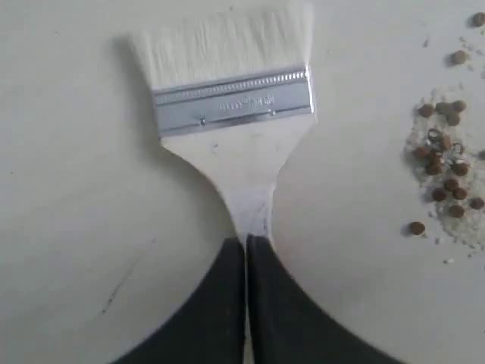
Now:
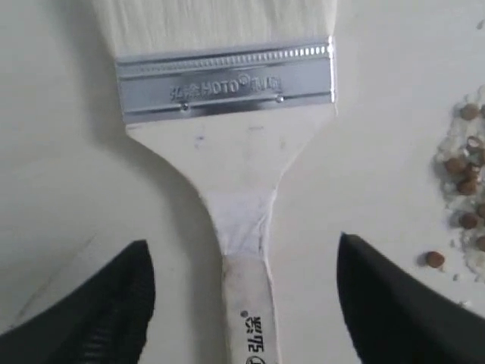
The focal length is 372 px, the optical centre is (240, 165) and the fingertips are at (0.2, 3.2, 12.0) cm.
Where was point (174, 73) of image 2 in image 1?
[194, 98]
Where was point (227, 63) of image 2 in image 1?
[232, 88]
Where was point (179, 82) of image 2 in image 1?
[198, 104]
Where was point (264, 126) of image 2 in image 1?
[263, 133]
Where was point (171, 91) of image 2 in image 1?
[193, 111]
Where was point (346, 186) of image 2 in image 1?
[335, 178]
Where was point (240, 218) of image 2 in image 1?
[248, 205]
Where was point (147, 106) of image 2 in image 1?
[176, 124]
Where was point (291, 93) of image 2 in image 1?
[281, 108]
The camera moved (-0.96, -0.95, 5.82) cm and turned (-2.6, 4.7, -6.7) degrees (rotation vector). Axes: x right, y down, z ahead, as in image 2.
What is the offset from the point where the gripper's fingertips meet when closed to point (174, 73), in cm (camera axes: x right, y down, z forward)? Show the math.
Match in image 1: (194, 98)
Lens distortion: small
With the camera's turn undone = (194, 98) rotated by (2.6, -4.7, 6.7) degrees = (171, 73)
Disparity in x = 171 - 174 = -3 px, too small to triangulate
Depth ≈ 16.1 cm
Right of the camera = (x - centre x) × depth / focal length = (174 - 240) × 16.1 / 372 = -2.9 cm
Down from the camera = (y - centre y) × depth / focal length = (73 - 165) × 16.1 / 372 = -4.0 cm
From the fingertips = (right, down, depth) - fingertips = (-2.9, -4.0, 16.1) - (0.2, 3.2, 12.0) = (-3.1, -7.2, 4.1) cm
Between the fingers? no
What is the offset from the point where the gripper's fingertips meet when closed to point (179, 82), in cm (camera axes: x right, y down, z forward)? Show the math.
Match in image 1: (198, 104)
Lens distortion: small
With the camera's turn undone = (198, 104) rotated by (2.6, -4.7, 6.7) degrees = (175, 79)
Disparity in x = 175 - 179 = -4 px, too small to triangulate
Depth ≈ 16.2 cm
Right of the camera = (x - centre x) × depth / focal length = (179 - 240) × 16.2 / 372 = -2.7 cm
Down from the camera = (y - centre y) × depth / focal length = (82 - 165) × 16.2 / 372 = -3.6 cm
From the fingertips = (right, down, depth) - fingertips = (-2.7, -3.6, 16.2) - (0.2, 3.2, 12.0) = (-2.9, -6.8, 4.2) cm
Between the fingers? no
